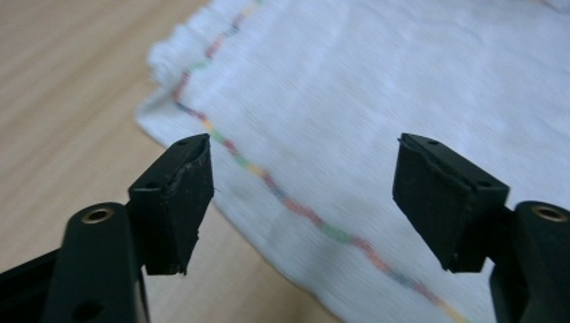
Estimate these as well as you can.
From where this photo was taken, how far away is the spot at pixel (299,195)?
around 0.150 meters
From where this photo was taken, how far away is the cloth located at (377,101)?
around 0.172 meters
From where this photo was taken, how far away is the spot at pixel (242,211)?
around 0.148 meters
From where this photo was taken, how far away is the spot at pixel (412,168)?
around 0.096 meters
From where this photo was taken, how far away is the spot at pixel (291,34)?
around 0.203 meters
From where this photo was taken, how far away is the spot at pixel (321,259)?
around 0.136 meters
